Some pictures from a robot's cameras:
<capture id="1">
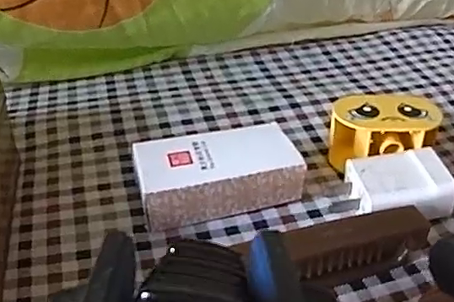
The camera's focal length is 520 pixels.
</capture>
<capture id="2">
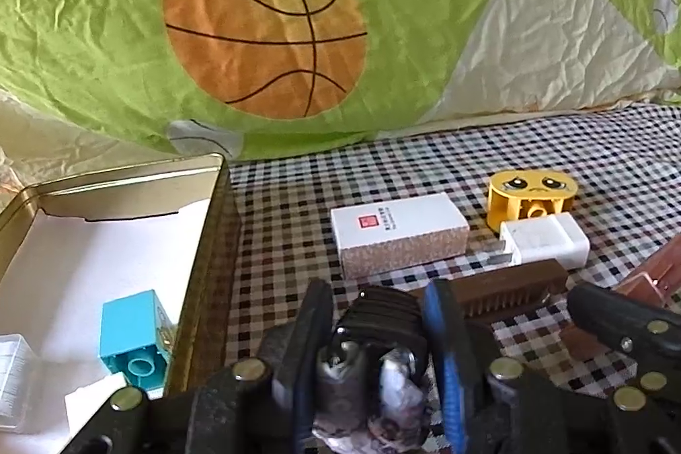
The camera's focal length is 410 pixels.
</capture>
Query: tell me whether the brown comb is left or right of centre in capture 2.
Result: Right
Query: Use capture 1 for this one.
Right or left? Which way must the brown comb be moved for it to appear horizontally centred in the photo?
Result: Left
